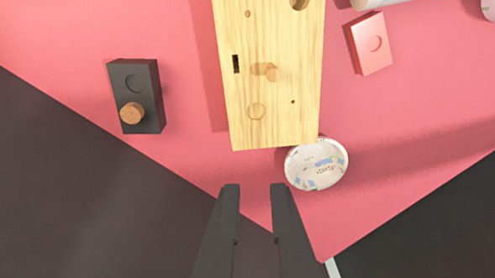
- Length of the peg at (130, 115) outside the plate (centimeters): 1.2 centimetres
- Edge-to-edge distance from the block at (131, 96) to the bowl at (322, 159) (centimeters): 16.3 centimetres
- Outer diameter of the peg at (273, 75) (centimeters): 1.3 centimetres
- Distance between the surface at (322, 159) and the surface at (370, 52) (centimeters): 15.8 centimetres
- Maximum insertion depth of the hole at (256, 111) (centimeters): 0.5 centimetres
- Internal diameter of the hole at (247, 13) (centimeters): 0.6 centimetres
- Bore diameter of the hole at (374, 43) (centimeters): 1.8 centimetres
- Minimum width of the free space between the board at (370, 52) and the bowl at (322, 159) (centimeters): 8.6 centimetres
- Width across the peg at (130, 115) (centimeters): 2.2 centimetres
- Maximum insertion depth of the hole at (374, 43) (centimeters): 0.4 centimetres
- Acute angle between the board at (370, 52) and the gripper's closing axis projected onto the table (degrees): 65 degrees
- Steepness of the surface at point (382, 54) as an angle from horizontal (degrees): 0 degrees
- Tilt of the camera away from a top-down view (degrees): 30 degrees
